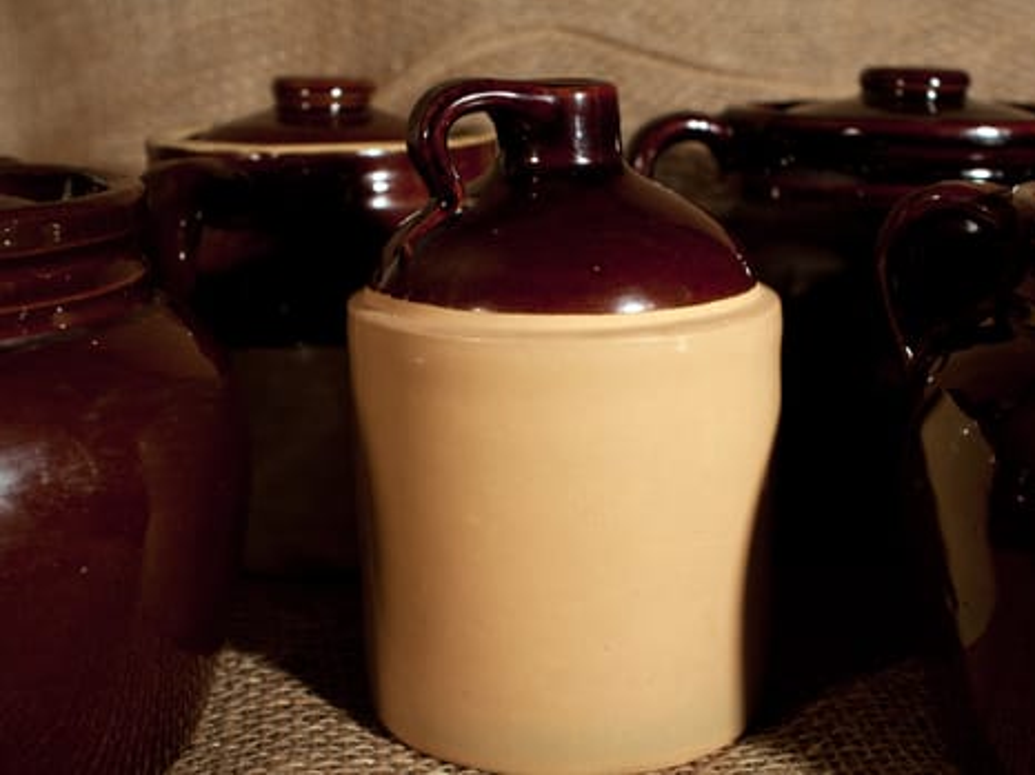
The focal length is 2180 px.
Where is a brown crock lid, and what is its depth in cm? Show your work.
Pixel: (312, 114)
Edge pixels: (189, 136), (403, 118)
Span in pixels = sqrt((403 - 189)**2 + (136 - 118)**2) = 215 px
Real span ~ 7.6 cm
Depth = focal length * real span / span in pixels = 2180 * 7.6 / 215 = 77.1 cm
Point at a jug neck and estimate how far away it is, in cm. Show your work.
Pixel: (563, 129)
Edge pixels: (498, 143), (618, 118)
Span in pixels = sqrt((618 - 498)**2 + (143 - 118)**2) = 123 px
Real span ~ 3.6 cm
Depth = focal length * real span / span in pixels = 2180 * 3.6 / 123 = 63.8 cm
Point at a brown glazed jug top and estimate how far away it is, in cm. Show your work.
Pixel: (551, 214)
Edge pixels: (418, 169), (751, 276)
Span in pixels = sqrt((751 - 418)**2 + (276 - 169)**2) = 350 px
Real span ~ 10.2 cm
Depth = focal length * real span / span in pixels = 2180 * 10.2 / 350 = 63.5 cm
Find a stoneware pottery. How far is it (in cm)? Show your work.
Pixel: (287, 283)
Edge pixels: (287, 78), (287, 571)
Span in pixels = 571 - 78 = 493 px
Real span ~ 16.8 cm
Depth = focal length * real span / span in pixels = 2180 * 16.8 / 493 = 74.3 cm
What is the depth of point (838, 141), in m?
0.74
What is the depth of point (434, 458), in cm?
63.0
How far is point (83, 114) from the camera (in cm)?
94.7
